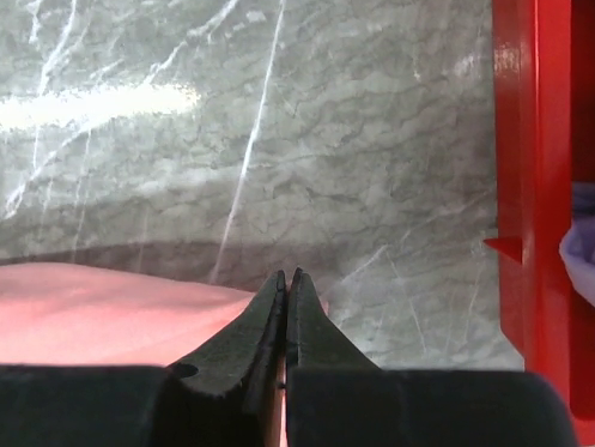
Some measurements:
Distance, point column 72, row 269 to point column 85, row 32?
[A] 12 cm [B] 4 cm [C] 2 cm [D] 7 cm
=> A
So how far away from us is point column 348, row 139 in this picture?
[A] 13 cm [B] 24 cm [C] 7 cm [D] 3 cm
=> B
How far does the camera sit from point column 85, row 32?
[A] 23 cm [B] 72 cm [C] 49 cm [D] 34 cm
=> A
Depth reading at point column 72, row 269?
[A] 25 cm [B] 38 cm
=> A
